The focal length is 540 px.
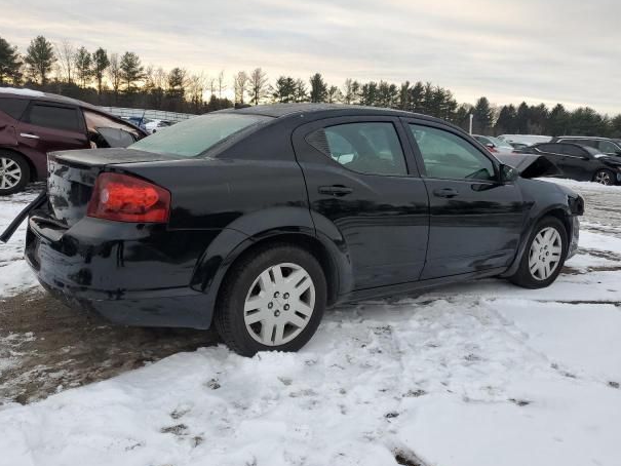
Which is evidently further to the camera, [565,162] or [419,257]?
[565,162]

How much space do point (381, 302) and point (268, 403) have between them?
178 cm

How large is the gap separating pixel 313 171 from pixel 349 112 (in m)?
0.66

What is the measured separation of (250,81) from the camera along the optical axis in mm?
79017

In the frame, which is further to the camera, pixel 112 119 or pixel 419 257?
pixel 112 119

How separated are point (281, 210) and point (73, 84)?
7556cm

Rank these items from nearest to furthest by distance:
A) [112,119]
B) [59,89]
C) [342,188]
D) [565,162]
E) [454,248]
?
[342,188] < [454,248] < [112,119] < [565,162] < [59,89]

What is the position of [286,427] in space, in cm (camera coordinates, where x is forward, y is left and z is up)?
(243, 11, -88)

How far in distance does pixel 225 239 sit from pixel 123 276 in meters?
0.54

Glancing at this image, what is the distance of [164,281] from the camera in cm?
274

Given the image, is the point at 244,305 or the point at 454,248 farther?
the point at 454,248

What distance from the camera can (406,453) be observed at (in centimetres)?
231

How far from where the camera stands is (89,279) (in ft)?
8.75

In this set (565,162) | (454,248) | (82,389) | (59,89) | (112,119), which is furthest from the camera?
(59,89)

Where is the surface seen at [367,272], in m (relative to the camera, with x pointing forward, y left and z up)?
(3.47, -0.37, -0.25)

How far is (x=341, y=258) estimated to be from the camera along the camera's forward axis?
329 centimetres

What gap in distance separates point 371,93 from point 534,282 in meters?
77.6

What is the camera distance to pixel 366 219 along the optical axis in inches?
133

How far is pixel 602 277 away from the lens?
17.1 feet

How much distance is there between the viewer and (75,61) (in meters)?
72.1

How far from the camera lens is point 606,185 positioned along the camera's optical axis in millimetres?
16795

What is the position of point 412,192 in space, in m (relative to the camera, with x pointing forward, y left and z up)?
(3.62, -0.68, 0.27)

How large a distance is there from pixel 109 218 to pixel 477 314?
2.67 meters
